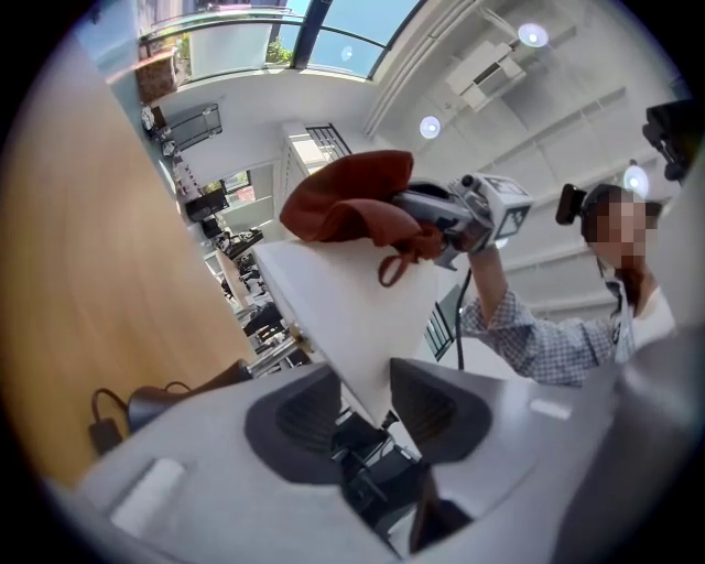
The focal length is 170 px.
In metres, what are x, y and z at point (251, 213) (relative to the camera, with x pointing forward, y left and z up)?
(4.720, 3.555, 2.254)

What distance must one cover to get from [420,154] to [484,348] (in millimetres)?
5327

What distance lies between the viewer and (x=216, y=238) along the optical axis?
3829mm

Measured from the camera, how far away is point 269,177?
12.845ft

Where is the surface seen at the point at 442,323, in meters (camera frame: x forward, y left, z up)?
(3.500, -1.911, -0.975)

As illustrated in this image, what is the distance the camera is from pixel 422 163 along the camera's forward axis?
4139mm

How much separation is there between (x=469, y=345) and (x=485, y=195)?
12.053 feet

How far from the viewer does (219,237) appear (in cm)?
389.0

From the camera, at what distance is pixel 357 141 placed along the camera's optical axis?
3502 millimetres

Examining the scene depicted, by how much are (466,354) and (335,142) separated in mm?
5328

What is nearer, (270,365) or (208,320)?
(270,365)

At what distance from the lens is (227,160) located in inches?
97.12

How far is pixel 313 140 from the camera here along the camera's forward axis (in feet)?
8.917

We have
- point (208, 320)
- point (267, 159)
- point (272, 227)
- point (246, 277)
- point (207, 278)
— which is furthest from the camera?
point (272, 227)

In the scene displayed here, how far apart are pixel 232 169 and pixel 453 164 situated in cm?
549.7

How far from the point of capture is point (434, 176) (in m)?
4.202

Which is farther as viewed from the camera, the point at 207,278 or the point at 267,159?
the point at 267,159
